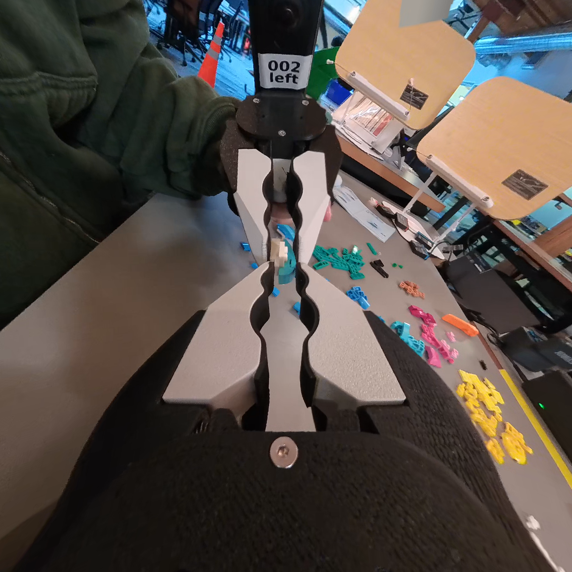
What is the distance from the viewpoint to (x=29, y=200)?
0.178m

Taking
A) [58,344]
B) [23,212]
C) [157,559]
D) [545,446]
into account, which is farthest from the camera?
[545,446]

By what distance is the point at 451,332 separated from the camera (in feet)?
1.298

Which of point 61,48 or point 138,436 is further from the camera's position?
point 61,48

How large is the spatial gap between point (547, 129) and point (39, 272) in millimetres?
891

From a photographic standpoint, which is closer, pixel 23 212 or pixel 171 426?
pixel 171 426

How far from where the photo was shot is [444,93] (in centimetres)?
68.4

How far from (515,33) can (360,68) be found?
684.3 centimetres

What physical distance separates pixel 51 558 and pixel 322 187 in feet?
0.617

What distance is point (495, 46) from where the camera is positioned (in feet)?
14.626

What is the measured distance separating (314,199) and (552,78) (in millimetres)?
6977

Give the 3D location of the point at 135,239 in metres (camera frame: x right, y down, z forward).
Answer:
(-0.143, -0.045, 0.228)

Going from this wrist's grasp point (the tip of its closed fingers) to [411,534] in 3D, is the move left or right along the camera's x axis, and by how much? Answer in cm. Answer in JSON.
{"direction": "right", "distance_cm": 2.1}

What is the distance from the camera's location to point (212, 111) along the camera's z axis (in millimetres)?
253

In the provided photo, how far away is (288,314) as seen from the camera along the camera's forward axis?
25.9cm

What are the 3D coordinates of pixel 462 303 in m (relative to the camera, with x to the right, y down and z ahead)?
(0.397, 0.040, 0.539)

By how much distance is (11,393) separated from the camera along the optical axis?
12.7cm

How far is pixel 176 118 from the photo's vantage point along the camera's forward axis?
255 millimetres

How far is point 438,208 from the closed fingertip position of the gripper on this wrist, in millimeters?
947

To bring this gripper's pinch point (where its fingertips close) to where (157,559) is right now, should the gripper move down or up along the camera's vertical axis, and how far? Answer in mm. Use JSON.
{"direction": "down", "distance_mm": 56}

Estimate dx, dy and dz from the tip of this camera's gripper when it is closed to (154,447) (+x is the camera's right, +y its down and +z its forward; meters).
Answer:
(-0.030, 0.050, -0.099)

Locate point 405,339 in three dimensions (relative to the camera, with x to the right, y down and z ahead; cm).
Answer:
(15.8, 7.1, 31.5)

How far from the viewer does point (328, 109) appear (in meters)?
1.130

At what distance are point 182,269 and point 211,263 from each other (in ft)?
0.105

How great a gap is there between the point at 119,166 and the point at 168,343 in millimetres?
298

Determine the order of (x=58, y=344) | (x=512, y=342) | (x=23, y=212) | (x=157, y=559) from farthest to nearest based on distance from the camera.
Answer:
1. (x=512, y=342)
2. (x=23, y=212)
3. (x=58, y=344)
4. (x=157, y=559)
